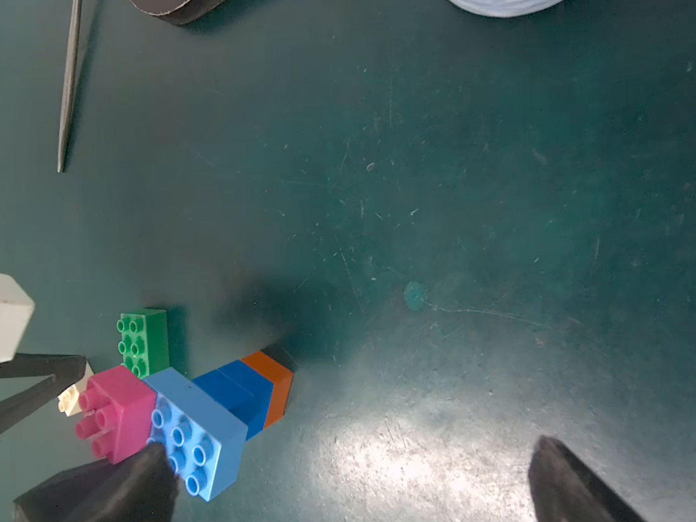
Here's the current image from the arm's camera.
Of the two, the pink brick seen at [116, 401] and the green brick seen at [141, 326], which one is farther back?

the green brick

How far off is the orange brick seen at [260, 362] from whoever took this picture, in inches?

about 10.7 in

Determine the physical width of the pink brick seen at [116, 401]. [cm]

about 3.5 cm

